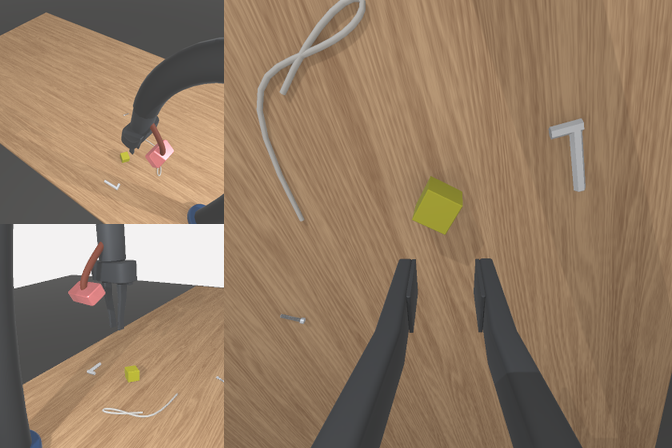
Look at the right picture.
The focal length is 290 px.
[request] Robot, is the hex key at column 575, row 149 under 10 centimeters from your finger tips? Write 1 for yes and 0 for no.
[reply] 0
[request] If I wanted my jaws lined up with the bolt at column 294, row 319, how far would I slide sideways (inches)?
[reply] Close to 6.3 inches to the left.
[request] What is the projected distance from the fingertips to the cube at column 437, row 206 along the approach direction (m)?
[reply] Close to 0.114 meters.
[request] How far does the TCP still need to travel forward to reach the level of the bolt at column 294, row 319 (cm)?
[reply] Approximately 14.5 centimeters.
